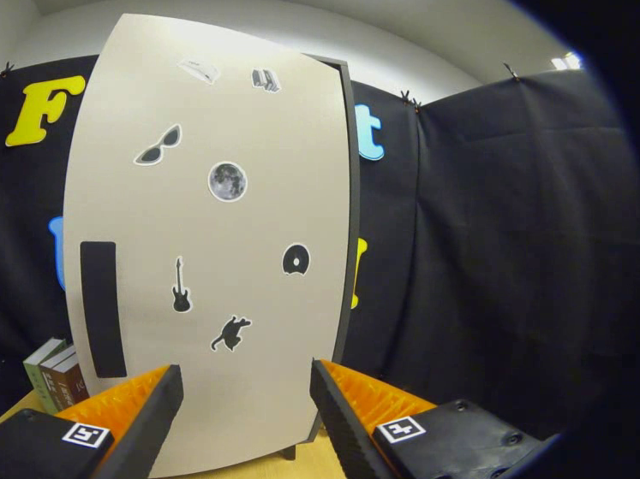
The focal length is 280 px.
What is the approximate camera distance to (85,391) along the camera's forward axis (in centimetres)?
36.2

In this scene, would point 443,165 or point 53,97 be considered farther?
point 443,165

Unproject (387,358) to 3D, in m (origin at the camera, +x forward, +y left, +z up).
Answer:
(1.208, -0.356, -0.632)

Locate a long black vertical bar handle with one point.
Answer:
(101, 308)

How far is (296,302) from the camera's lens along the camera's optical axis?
357 mm

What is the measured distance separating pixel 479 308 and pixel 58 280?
55.90 inches

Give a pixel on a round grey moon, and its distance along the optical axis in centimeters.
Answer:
(228, 181), 28.8 centimeters

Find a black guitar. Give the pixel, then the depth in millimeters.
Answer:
(180, 294), 257 millimeters

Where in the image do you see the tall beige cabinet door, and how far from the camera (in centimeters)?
(212, 272), 28.0 centimeters

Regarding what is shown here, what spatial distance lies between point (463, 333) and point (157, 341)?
1054 millimetres

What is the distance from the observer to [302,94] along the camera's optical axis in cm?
35.0

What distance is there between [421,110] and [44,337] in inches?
75.29

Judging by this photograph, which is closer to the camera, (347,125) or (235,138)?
(235,138)

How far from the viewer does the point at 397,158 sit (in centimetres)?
115.5

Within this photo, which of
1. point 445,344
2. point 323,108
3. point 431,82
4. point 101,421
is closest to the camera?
point 101,421

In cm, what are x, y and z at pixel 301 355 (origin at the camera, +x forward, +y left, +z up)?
(37.2, 1.9, -18.9)

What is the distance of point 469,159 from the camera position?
96.2 centimetres

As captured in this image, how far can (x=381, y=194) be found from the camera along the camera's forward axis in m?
1.116

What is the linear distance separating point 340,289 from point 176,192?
0.885 ft

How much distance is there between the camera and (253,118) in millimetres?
303

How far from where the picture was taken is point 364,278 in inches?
43.40
